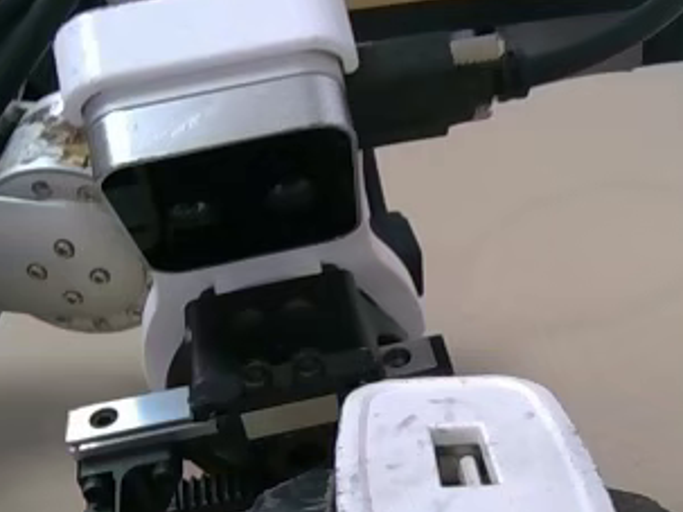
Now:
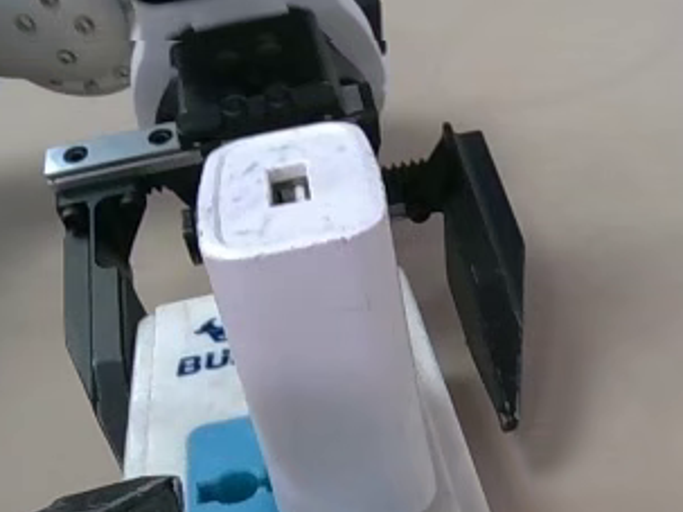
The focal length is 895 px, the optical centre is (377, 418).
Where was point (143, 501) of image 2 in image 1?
on the gripper
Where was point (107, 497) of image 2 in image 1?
on the gripper
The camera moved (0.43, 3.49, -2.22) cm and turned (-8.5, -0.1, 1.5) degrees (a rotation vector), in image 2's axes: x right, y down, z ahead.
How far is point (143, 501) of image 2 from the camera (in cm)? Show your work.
Same point in image 1: it moves with the camera, so can't triangulate
Depth by eye: about 9.0 cm
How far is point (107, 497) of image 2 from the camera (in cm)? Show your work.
Same point in image 1: it moves with the camera, so can't triangulate
Depth by eye: about 8.9 cm
